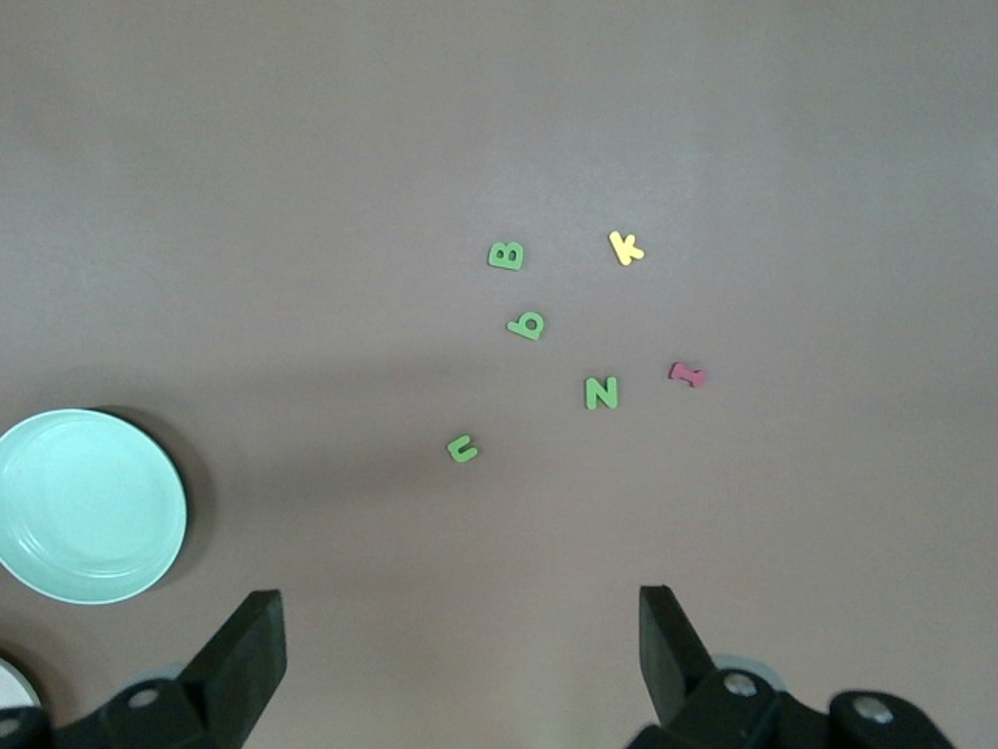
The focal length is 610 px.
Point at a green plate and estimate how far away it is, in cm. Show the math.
Pixel: (91, 492)
Edge pixels: (93, 412), (93, 603)
Apparent span = 603 - 412 = 191 px
True span ~ 19.2 cm
Depth = focal length * true span / apparent span = 610 * 19.2 / 191 = 61.3 cm
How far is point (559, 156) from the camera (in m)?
0.560
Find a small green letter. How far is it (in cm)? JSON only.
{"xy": [527, 326], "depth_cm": 58.3}
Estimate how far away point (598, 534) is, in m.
0.618
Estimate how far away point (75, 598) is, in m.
0.593
